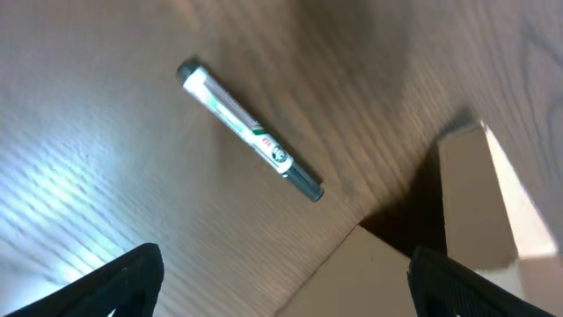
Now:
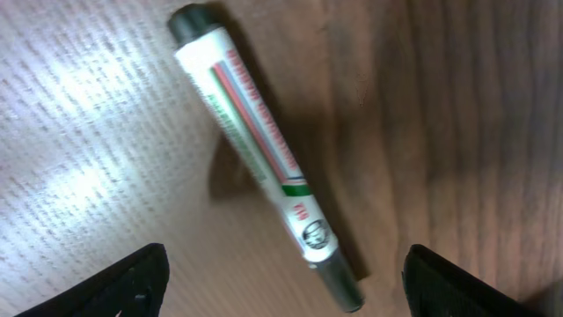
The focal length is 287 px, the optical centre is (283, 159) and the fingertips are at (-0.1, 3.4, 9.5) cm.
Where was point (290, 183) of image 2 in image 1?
[256, 128]
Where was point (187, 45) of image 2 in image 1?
[188, 78]
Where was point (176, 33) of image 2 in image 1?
[182, 75]
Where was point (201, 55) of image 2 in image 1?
[196, 79]
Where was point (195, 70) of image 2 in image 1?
[194, 87]
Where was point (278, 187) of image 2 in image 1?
[250, 132]
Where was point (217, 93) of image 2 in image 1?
[208, 94]
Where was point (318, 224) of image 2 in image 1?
[278, 148]
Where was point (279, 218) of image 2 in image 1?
[257, 153]
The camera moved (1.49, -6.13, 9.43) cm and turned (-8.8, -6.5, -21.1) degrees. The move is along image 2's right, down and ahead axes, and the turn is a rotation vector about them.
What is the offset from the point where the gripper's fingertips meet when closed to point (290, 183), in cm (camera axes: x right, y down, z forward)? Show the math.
In image 1: (256, 128)
Lens distortion: small
With the camera's turn undone = (256, 128) rotated by (8.8, 6.5, 21.1) degrees = (309, 81)
Parallax in y = 81 - 183 = -102 px
Pixels from centre = 81 - 159 = -78 px
Depth = (focal length × move down - pixels from centre × move ahead) / parallax = (287 × (-6.13) - (-78) × 9.43) / (-102) = (-1759.31 - (-735.54)) / (-102) = -1023.77 / (-102) = 10.0 cm
Right of the camera = (x - centre x) × depth / focal length = (290 - 283) × 10.0 / 287 = 0.2 cm
Down from the camera = (y - centre y) × depth / focal length = (183 - 159) × 10.0 / 287 = 0.8 cm
Offset = (right, down, depth) - fingertips = (0.2, 0.8, 10.0) - (-0.1, 3.4, 9.5) = (0.3, -2.6, 0.5) cm
Between the fingers? no
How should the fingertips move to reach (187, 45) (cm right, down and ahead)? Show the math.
In image 1: (188, 78)
Lens distortion: small
With the camera's turn undone = (188, 78) rotated by (8.8, 6.5, 21.1) degrees = (262, 7)
Parallax in x = 262 - 187 = 75 px
Pixels from centre = 262 - 283 = -21 px
Depth = (focal length × move right - pixels from centre × move ahead) / parallax = (287 × 1.49 - (-21) × 9.43) / 75 = (427.63 - (-198.03)) / 75 = 625.66 / 75 = 8.3 cm
Right of the camera = (x - centre x) × depth / focal length = (187 - 283) × 8.3 / 287 = -2.8 cm
Down from the camera = (y - centre y) × depth / focal length = (45 - 159) × 8.3 / 287 = -3.3 cm
Offset = (right, down, depth) - fingertips = (-2.8, -3.3, 8.3) - (-0.1, 3.4, 9.5) = (-2.7, -6.7, -1.2) cm
Between the fingers? no
